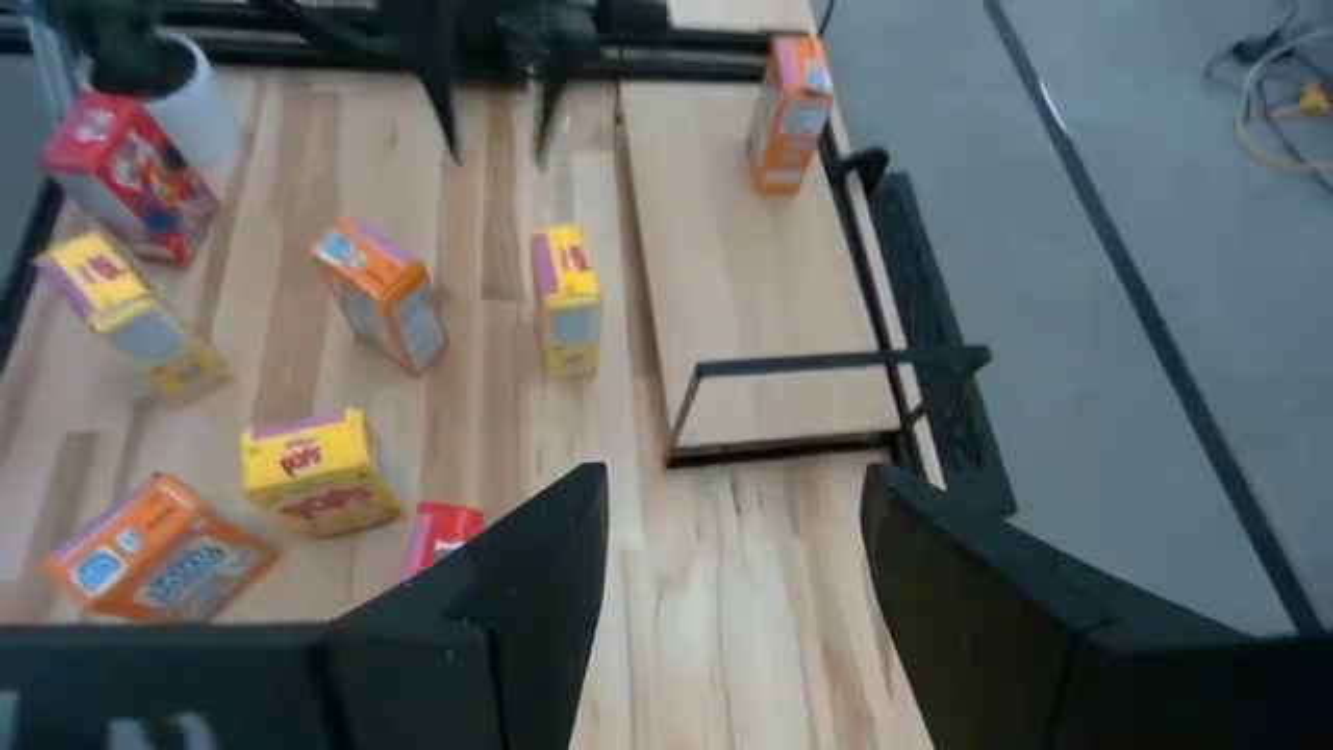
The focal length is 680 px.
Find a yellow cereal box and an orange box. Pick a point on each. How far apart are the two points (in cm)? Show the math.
Yellow cereal box: at (86, 269), depth ≈ 43.8 cm
Orange box: at (155, 563), depth ≈ 38.2 cm
Gap in the image plane ≈ 19.8 cm
Depth gap = 43.8 - 38.2 = 5.6 cm
Distance = √(gap in the image plane² + depth gap²) = √(19.8² + 5.6²) = 20.6 cm
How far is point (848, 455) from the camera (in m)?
0.598
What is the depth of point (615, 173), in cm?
70.1
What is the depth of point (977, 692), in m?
0.073
